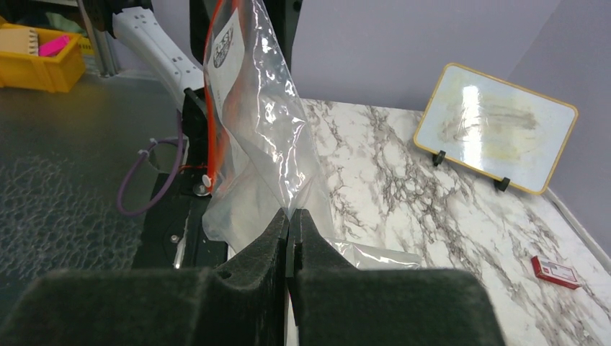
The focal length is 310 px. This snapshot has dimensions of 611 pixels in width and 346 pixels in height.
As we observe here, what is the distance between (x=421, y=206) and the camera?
2.009ft

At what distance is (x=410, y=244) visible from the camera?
54.3 centimetres

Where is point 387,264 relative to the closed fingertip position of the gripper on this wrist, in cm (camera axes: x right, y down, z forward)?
(13.5, 12.5, 35.4)

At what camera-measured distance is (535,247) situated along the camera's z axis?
1.953 ft

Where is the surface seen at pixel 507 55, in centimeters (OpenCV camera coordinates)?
(53.7, -32.1, 83.0)

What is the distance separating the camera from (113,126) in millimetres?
606

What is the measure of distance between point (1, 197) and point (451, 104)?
839 mm

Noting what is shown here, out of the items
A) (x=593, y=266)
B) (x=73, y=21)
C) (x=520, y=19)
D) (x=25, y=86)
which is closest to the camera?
(x=593, y=266)

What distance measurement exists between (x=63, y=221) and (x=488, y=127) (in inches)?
32.00

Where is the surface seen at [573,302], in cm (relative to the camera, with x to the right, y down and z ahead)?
(45.0, 21.6, 52.3)

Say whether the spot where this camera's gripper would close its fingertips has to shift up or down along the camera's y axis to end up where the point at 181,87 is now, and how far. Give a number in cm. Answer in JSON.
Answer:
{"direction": "up", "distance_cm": 15.5}

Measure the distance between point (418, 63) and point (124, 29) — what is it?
669mm

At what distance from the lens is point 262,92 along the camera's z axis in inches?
6.34

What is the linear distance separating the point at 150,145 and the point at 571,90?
92.3 centimetres

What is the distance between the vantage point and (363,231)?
0.544m

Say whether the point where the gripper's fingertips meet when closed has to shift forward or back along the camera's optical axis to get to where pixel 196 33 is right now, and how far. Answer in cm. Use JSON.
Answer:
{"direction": "forward", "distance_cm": 13.8}

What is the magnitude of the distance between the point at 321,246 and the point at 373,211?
1.650 ft

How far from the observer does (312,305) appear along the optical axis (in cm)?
3.1

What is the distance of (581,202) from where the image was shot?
2.225ft

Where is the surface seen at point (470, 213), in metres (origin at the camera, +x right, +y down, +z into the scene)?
(0.329, 0.076, 0.626)

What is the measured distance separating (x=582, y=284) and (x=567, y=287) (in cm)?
3.9

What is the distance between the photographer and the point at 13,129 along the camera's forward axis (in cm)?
55.1

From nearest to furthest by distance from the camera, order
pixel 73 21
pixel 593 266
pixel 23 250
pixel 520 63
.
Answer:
pixel 23 250
pixel 593 266
pixel 73 21
pixel 520 63

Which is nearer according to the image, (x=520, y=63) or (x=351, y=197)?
(x=351, y=197)

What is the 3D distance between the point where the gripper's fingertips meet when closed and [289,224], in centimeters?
3.0

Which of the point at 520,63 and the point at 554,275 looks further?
the point at 520,63

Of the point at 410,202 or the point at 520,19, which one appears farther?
the point at 520,19
